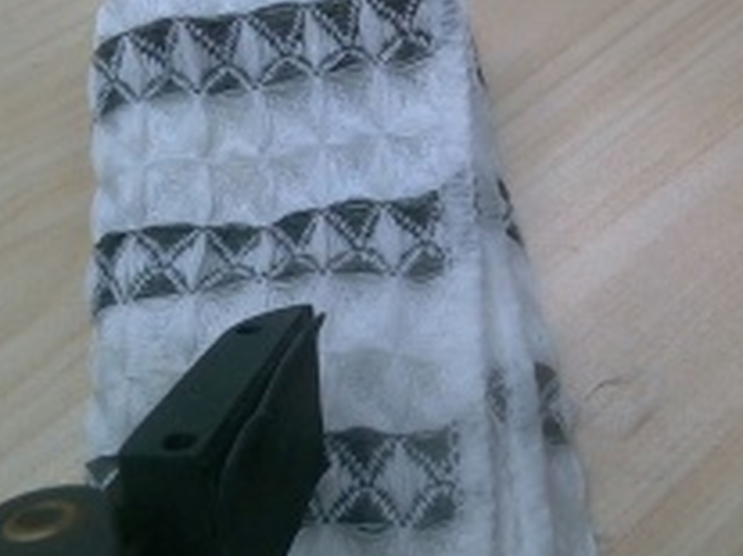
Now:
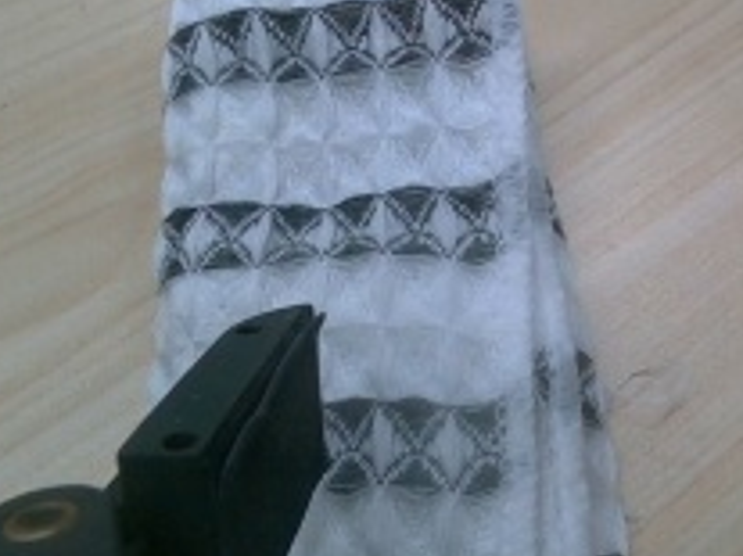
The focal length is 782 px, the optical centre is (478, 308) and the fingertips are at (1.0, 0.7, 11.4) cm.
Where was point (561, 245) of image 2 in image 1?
[518, 253]
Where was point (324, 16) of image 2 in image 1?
[255, 21]
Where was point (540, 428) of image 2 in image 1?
[496, 452]
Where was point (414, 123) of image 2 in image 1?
[353, 132]
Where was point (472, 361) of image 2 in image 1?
[421, 385]
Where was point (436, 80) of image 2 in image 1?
[375, 85]
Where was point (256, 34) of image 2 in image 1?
[183, 44]
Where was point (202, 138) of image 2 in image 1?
[131, 157]
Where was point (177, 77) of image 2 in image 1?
[103, 93]
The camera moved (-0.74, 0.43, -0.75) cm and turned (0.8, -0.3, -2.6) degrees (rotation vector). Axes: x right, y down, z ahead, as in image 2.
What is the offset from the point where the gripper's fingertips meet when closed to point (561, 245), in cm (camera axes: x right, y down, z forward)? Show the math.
Match in image 1: (518, 253)
Lens distortion: small
Corrected for the turn = (518, 253) rotated by (-0.8, 0.3, 2.6) degrees = (524, 266)
Disparity in x = 524 − 561 = -37 px
Pixels from centre = 524 − 478 = 46 px
Depth = (focal length × move right − pixels from centre × move ahead) / disparity = (782 × (-0.74) − 46 × (-0.75)) / (-37) = (-578.68 − (-34.5)) / (-37) = -544.18 / (-37) = 14.7 cm
Right of the camera = (x − centre x) × depth / focal length = (561 − 478) × 14.7 / 782 = 1.6 cm
Down from the camera = (y − centre y) × depth / focal length = (245 − 308) × 14.7 / 782 = -1.2 cm
Offset = (right, down, depth) − fingertips = (1.6, -1.2, 14.7) − (1.0, 0.7, 11.4) = (0.6, -1.9, 3.3) cm
Is that point where the fingertips would close? no
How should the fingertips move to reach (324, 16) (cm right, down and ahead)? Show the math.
Match in image 1: (255, 21)
Lens distortion: small
Corrected for the turn = (255, 21) rotated by (-0.8, 0.3, 2.6) degrees = (273, 24)
Disparity in x = 273 − 324 = -51 px
Pixels from centre = 273 − 478 = -205 px
Depth = (focal length × move right − pixels from centre × move ahead) / disparity = (782 × (-0.74) − (-205) × (-0.75)) / (-51) = (-578.68 − 153.75) / (-51) = -732.43 / (-51) = 14.4 cm
Right of the camera = (x − centre x) × depth / focal length = (324 − 478) × 14.4 / 782 = -2.8 cm
Down from the camera = (y − centre y) × depth / focal length = (16 − 308) × 14.4 / 782 = -5.4 cm
Offset = (right, down, depth) − fingertips = (-2.8, -5.4, 14.4) − (1.0, 0.7, 11.4) = (-3.8, -6.1, 3.0) cm
Is that point where the fingertips would close? no
